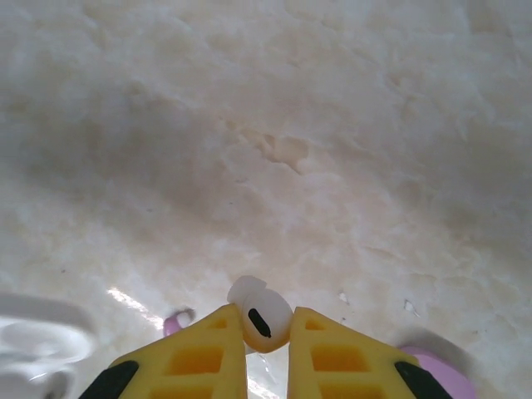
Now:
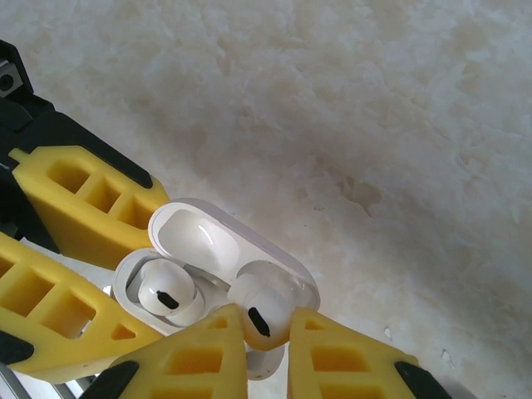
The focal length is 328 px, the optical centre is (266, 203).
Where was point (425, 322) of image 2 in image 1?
[381, 276]
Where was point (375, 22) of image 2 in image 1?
out of view
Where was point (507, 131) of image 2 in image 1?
[439, 33]
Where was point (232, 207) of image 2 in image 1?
[147, 203]
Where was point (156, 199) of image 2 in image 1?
moved
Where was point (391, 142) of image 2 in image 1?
[307, 81]
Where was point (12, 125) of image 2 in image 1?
moved
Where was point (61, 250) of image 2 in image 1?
out of view
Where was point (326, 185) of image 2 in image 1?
[244, 151]
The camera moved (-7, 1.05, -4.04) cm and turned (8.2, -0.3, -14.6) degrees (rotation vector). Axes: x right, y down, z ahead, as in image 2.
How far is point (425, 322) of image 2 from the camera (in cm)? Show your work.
In image 1: (381, 276)
Lens distortion: small
With the camera's turn undone = (381, 276) rotated by (-8.2, 0.3, 14.6) degrees = (359, 356)
Shift in x = 359 - 425 = -66 px
Pixels from centre = 359 - 266 = 93 px
Depth = (focal length * move right - pixels from centre * move ahead) / shift = (328 * (-7) - 93 * (-4.04)) / (-66) = (-2296 - (-375.72)) / (-66) = -1920.28 / (-66) = 29.1 cm
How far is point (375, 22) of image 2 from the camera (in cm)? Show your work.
In image 1: out of view, so can't triangulate
Estimated depth ~ 36.8 cm
